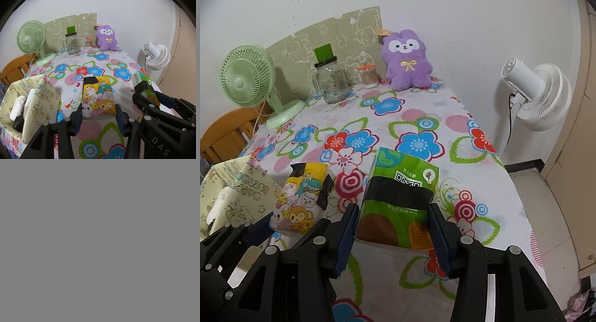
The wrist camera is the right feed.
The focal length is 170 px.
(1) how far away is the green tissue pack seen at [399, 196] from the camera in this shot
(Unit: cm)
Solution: 11.1 cm
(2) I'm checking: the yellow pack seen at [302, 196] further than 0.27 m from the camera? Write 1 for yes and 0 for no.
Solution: 0
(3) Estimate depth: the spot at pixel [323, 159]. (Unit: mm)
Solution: 290 mm
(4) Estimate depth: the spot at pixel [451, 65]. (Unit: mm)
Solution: 544 mm
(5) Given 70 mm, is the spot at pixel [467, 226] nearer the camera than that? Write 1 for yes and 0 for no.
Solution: 0
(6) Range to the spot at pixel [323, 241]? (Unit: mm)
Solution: 72 mm
